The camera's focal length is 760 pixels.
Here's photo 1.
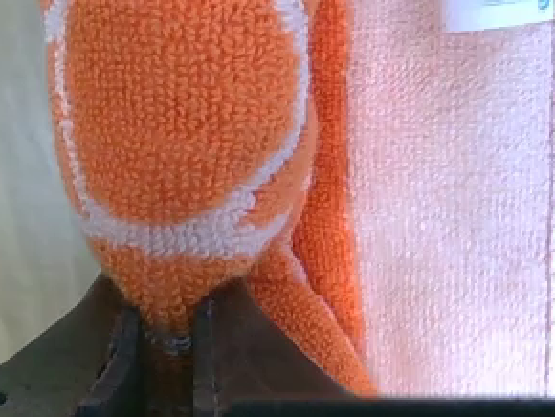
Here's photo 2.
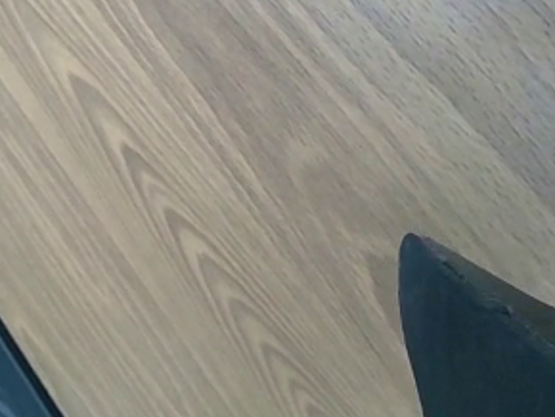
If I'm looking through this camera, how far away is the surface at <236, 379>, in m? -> 0.300 metres
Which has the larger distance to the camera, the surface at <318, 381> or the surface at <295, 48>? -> the surface at <318, 381>
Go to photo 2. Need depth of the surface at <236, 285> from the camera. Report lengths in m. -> 0.277 metres
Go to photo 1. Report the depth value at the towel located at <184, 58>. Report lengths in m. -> 0.101 metres
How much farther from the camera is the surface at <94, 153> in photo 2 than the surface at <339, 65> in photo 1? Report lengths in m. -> 0.144 metres
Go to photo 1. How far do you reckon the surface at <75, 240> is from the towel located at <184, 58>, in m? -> 0.094 metres
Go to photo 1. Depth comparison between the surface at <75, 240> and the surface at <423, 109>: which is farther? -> the surface at <75, 240>
